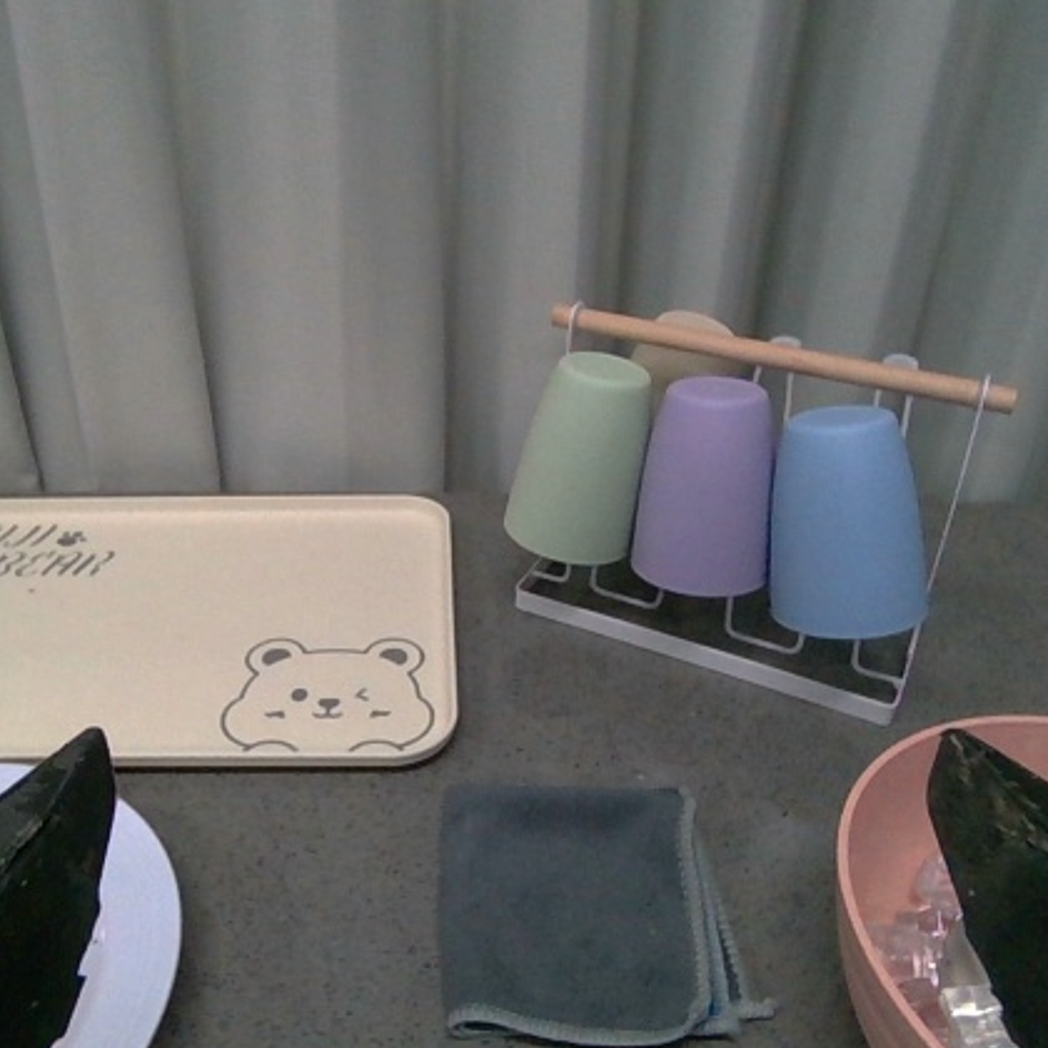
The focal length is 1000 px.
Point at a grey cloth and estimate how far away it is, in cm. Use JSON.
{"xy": [587, 936], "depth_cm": 41.9}
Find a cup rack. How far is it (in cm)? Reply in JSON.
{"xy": [732, 637], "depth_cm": 59.6}
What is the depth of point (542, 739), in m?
0.537
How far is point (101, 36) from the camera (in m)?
0.604
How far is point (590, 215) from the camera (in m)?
0.681
